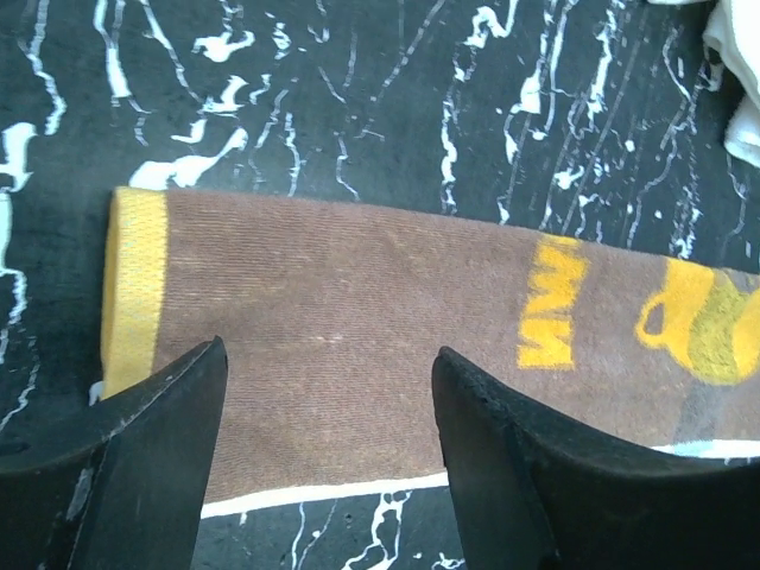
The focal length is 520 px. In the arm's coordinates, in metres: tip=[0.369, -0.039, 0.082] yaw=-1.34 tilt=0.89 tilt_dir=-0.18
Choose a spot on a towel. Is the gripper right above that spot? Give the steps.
Towel: at (672, 349)
Spot straight below the gripper: (262, 327)
Gap right in the image ≈ 0.263 m
Gap up in the image ≈ -0.031 m
Image right, in the arm's axes = (cos(yaw), sin(yaw)) = (cos(-1.34), sin(-1.34)) = (0.229, -0.973)
Image up, in the arm's axes = (-sin(yaw), cos(yaw)) = (0.973, 0.229)
Move = gap right × image right + gap up × image up = 0.263 × (0.229, -0.973) + (-0.031) × (0.973, 0.229) = (0.030, -0.263) m
Goal = tip + move = (0.369, -0.039) + (0.030, -0.263) = (0.399, -0.302) m
Length of the move = √(0.030² + (-0.263)²) = 0.265 m
Lined up (within 0.02 m)? 0.265 ≥ 0.02, so no
